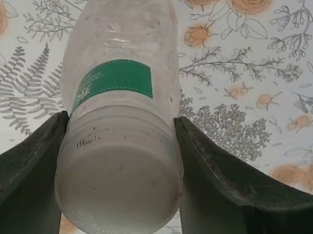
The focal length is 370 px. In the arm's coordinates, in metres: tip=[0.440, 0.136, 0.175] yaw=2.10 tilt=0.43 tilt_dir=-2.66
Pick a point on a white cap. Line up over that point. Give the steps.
White cap: at (118, 187)
Going straight down, the gripper lands at: (120, 120)
Offset right in the picture ≈ -0.001 m
Offset up in the picture ≈ 0.003 m
Picture right, in the arm's axes = (cos(yaw), sin(yaw)) = (cos(2.10), sin(2.10)) = (-0.505, 0.863)
Picture up, in the arm's axes = (-sin(yaw), cos(yaw)) = (-0.863, -0.505)
Move = offset right * picture right + offset up * picture up = -0.001 * (-0.505, 0.863) + 0.003 * (-0.863, -0.505) = (-0.002, -0.002) m
New position = tip + move = (0.440, 0.136) + (-0.002, -0.002) = (0.438, 0.134) m
Distance to move = sqrt((-0.002)^2 + (-0.002)^2) = 0.003 m
Lined up before moving (within 0.02 m)? 0.003 < 0.02, so yes
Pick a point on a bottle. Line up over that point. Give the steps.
Bottle: at (123, 60)
Going straight down, the gripper lands at: (120, 120)
Offset right in the picture ≈ 0.002 m
Offset up in the picture ≈ 0.021 m
Picture right, in the arm's axes = (cos(yaw), sin(yaw)) = (cos(2.10), sin(2.10)) = (-0.505, 0.863)
Picture up, in the arm's axes = (-sin(yaw), cos(yaw)) = (-0.863, -0.505)
Move = offset right * picture right + offset up * picture up = 0.002 * (-0.505, 0.863) + 0.021 * (-0.863, -0.505) = (-0.019, -0.009) m
New position = tip + move = (0.440, 0.136) + (-0.019, -0.009) = (0.421, 0.127) m
Distance to move = sqrt((-0.019)^2 + (-0.009)^2) = 0.021 m
Lined up before moving (within 0.02 m)? 0.021 >= 0.02, so no
